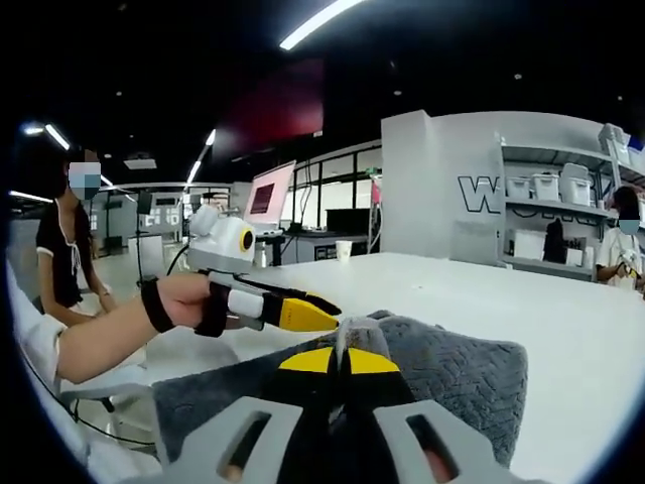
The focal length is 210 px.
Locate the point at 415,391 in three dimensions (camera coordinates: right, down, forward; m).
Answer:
(0.073, 0.126, 0.151)

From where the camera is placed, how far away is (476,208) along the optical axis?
2.244 m

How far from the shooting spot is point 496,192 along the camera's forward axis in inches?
79.42

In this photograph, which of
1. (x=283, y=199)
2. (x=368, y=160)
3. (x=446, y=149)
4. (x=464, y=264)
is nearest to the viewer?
(x=283, y=199)

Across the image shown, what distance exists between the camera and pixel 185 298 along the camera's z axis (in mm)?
186

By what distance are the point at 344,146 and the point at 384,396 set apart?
15.417ft

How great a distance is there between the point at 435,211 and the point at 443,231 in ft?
0.977

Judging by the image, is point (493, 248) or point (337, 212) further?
point (337, 212)

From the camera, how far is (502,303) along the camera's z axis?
38.8cm

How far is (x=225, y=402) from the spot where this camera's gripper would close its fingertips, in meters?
0.126

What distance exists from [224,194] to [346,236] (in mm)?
4502

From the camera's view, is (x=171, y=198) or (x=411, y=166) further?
(x=171, y=198)

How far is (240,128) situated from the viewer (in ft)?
2.279

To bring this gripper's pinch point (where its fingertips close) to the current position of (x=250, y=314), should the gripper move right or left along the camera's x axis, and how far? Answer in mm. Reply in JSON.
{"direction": "left", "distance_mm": 86}

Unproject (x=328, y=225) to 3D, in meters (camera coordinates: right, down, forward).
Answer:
(-0.124, -0.530, 4.202)

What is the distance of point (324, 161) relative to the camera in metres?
4.666

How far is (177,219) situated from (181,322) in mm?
6623

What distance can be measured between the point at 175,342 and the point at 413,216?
9.086ft

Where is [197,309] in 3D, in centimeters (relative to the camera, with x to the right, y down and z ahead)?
(-15.7, 6.5, 20.1)

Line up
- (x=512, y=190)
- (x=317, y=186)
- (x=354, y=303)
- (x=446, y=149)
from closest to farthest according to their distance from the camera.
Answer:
(x=354, y=303), (x=512, y=190), (x=446, y=149), (x=317, y=186)

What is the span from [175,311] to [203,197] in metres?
6.916

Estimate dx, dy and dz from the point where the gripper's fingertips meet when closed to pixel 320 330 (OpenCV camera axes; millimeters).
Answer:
(-23, 12, 49)

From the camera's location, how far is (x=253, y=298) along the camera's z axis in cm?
17.6

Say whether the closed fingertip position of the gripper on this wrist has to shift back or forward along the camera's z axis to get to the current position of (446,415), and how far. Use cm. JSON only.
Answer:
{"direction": "back", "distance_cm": 8.1}

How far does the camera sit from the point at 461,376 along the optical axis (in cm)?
16.1

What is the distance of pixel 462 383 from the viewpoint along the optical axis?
0.494ft

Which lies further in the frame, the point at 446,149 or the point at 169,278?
the point at 446,149
